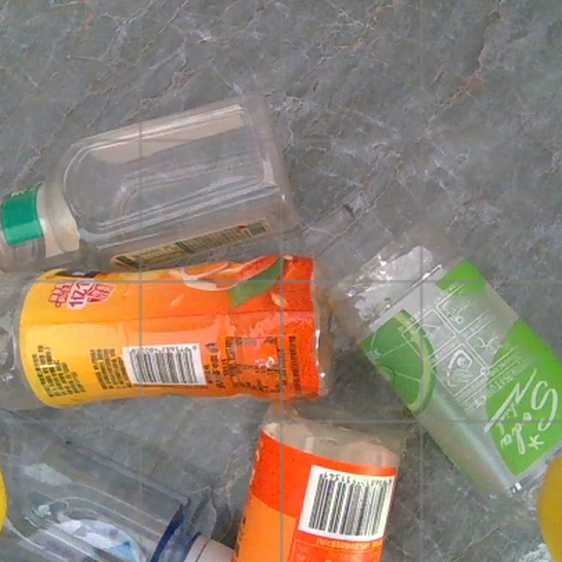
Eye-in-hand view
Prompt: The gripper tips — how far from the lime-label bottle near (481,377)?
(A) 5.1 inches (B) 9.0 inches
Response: A

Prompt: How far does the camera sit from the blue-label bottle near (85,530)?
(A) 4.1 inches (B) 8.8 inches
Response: B

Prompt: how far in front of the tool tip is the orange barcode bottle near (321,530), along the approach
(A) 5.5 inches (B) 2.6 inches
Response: B

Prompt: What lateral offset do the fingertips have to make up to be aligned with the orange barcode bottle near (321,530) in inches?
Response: Right by 0.7 inches.

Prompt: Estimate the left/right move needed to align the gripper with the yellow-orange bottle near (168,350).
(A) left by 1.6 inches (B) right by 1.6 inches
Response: A

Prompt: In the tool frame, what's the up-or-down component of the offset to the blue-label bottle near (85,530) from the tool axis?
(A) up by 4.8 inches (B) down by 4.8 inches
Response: B

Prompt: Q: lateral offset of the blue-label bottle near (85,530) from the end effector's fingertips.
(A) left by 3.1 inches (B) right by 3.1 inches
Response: A

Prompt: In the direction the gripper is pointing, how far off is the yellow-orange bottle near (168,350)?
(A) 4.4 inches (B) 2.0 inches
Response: A

